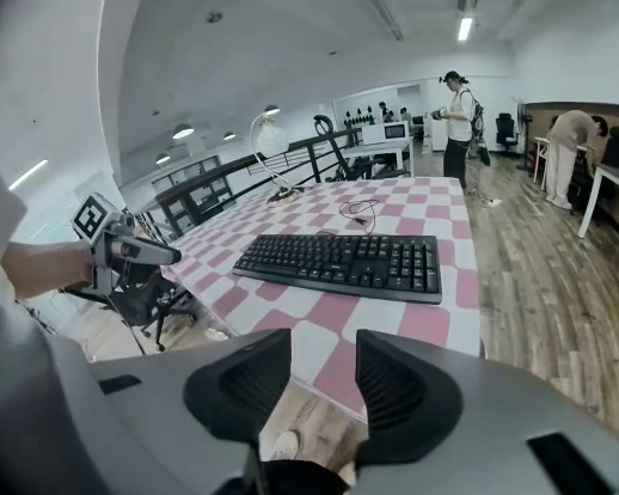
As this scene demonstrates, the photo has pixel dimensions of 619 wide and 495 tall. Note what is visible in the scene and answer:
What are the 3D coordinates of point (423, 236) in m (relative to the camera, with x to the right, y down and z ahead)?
(0.217, -0.021, 0.306)

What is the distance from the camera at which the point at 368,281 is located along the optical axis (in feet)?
0.91

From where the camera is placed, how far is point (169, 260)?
10.95 inches

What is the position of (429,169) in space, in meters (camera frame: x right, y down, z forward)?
(2.653, -1.748, 3.334)

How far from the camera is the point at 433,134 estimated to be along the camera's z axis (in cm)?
417.5

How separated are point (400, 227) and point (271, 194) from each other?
0.89m

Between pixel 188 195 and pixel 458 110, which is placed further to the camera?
pixel 458 110

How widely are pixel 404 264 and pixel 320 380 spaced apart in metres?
0.21

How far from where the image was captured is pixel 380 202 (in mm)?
565

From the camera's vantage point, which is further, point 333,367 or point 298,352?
point 298,352

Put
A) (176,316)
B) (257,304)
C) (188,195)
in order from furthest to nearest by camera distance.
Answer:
(176,316) → (188,195) → (257,304)

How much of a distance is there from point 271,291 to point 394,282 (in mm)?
233

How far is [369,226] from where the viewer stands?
1.510 feet

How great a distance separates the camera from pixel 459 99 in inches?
54.71

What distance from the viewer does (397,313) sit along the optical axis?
0.24 m

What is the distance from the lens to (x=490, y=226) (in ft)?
4.49

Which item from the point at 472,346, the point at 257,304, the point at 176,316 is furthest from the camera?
the point at 176,316

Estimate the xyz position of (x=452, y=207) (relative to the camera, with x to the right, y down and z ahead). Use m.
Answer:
(0.405, -0.113, 0.420)

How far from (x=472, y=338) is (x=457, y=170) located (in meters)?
2.81

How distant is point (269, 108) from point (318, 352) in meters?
7.01

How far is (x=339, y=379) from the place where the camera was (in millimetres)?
191

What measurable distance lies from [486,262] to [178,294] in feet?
9.39

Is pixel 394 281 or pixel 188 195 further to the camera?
pixel 188 195
